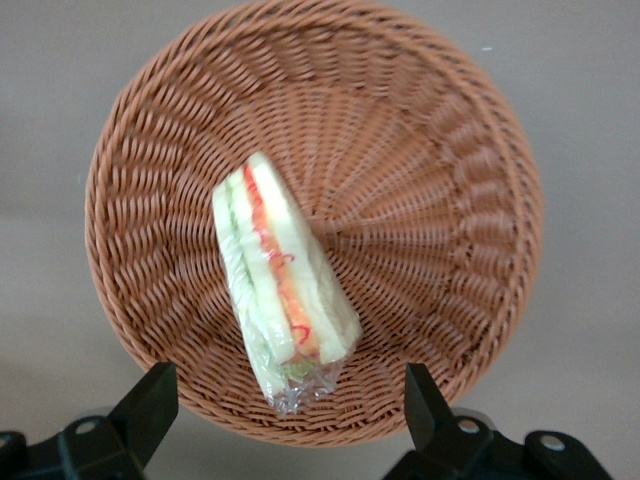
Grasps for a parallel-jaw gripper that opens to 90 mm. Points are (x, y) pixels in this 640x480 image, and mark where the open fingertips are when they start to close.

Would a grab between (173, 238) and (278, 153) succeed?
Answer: No

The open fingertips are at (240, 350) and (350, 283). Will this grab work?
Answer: Yes

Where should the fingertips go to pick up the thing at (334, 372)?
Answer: [[215, 330], [341, 246]]

